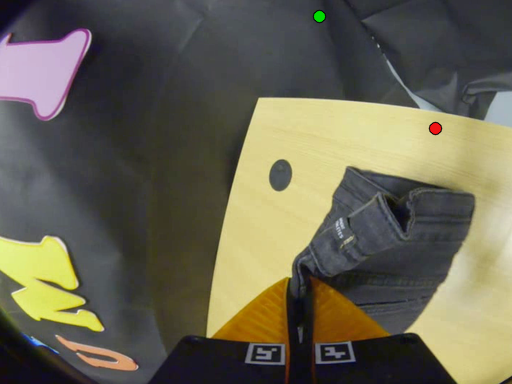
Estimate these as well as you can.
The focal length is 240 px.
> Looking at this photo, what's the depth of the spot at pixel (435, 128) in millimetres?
around 192mm
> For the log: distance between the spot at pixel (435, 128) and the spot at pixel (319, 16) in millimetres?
around 395mm
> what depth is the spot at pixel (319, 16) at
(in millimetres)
around 350mm
